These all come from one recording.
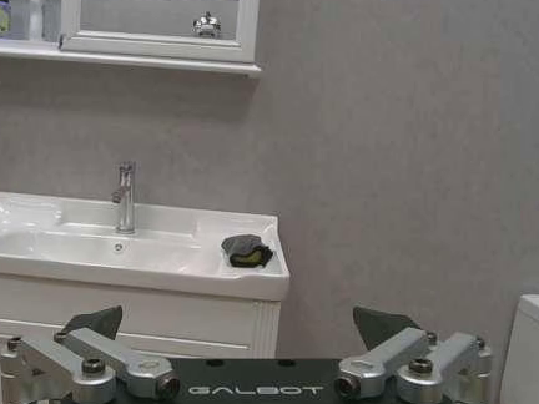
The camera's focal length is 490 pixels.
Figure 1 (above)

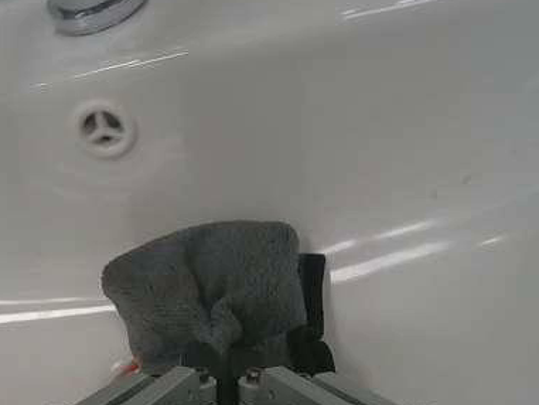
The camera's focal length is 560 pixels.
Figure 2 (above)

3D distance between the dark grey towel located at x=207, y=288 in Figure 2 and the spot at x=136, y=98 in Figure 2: 0.08 m
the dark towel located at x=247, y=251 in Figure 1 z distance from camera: 1.04 m
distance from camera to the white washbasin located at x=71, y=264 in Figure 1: 0.85 m
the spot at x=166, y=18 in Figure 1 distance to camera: 1.16 m
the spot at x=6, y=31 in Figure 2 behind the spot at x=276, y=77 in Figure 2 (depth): 0.04 m
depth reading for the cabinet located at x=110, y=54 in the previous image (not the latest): 1.14 m
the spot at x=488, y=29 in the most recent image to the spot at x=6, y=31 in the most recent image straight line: 0.22 m
